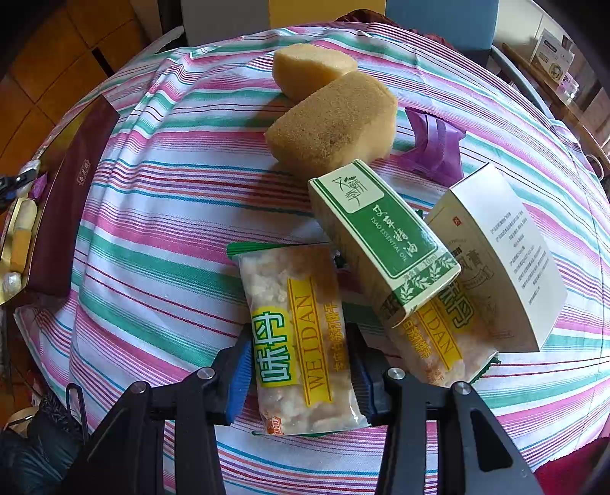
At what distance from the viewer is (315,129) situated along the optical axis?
0.360ft

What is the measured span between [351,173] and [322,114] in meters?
0.043

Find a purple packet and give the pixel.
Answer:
[435,140]

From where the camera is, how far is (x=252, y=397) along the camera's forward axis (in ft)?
0.367

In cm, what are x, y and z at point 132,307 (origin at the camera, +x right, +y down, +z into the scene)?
(-11.6, 2.9, 13.0)

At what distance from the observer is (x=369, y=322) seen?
0.122 metres

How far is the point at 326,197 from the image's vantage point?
0.320 feet

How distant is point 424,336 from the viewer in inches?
3.92

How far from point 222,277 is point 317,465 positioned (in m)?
0.127

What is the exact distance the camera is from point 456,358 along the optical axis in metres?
0.094

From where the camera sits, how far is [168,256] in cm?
14.0

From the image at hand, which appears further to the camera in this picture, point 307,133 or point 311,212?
point 311,212

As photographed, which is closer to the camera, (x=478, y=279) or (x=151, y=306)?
(x=478, y=279)

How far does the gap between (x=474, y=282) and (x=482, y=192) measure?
0.151ft

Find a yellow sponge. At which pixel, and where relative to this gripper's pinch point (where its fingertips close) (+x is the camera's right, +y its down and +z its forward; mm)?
(309, 68), offset (5, -178, -6)

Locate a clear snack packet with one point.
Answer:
[301,343]

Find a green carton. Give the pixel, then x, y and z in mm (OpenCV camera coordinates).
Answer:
[381, 235], at (31, -11, 86)

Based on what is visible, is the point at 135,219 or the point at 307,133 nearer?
the point at 307,133

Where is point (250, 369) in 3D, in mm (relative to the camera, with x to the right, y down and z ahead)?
(-23, 49, 100)

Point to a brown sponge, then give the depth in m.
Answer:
[332, 121], 0.108 m

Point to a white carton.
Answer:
(507, 258)

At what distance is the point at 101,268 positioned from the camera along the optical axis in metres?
0.135

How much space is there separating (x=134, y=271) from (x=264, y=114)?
165 mm
